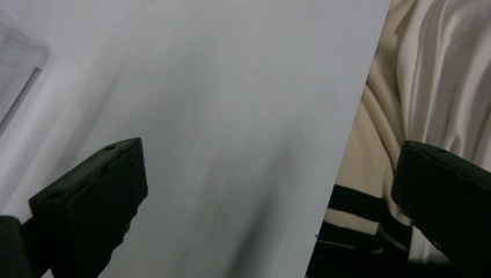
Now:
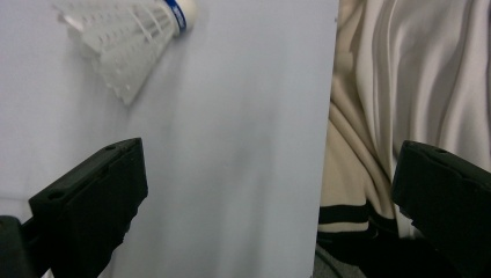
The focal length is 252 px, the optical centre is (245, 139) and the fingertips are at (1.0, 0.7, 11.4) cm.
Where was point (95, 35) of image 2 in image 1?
out of view
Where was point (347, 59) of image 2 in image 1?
[391, 40]
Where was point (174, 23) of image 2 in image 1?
out of view
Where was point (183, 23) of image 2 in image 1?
out of view
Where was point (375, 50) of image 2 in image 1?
[424, 32]
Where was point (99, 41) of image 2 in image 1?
out of view
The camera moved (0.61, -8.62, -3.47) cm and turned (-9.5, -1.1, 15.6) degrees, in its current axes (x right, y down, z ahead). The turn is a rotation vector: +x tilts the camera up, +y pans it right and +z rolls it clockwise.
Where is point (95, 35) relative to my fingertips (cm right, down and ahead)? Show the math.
Same point in image 1: out of view, so can't triangulate
Estimated depth ≈ 12.6 cm
Right of the camera = (x − centre x) × depth / focal length = (95 − 245) × 12.6 / 252 = -7.5 cm
Down from the camera = (y − centre y) × depth / focal length = (35 − 139) × 12.6 / 252 = -5.2 cm
From the fingertips = (right, down, depth) − fingertips = (-7.5, -5.2, 12.6) − (1.0, 0.7, 11.4) = (-8.5, -5.9, 1.2) cm
If I closed now, would that point be between the fingertips? no
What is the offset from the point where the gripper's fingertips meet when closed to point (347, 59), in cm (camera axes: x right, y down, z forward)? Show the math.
Same point in image 1: (391, 40)
Lens distortion: small
With the camera's turn undone = (391, 40) rotated by (9.5, 1.1, -15.6) degrees = (371, -55)
Shift in y = -55 − 59 = -114 px
Pixels from centre = -55 − 139 = -194 px
Depth = (focal length × move down − pixels from centre × move ahead) / shift = (252 × (-8.62) − (-194) × (-3.47)) / (-114) = (-2172.24 − 673.18) / (-114) = -2845.42 / (-114) = 25.0 cm
Right of the camera = (x − centre x) × depth / focal length = (347 − 245) × 25.0 / 252 = 10.1 cm
Down from the camera = (y − centre y) × depth / focal length = (59 − 139) × 25.0 / 252 = -7.9 cm
From the fingertips = (right, down, depth) − fingertips = (10.1, -7.9, 25.0) − (1.0, 0.7, 11.4) = (9.1, -8.6, 13.6) cm
If I closed now, would that point be between the fingertips? no
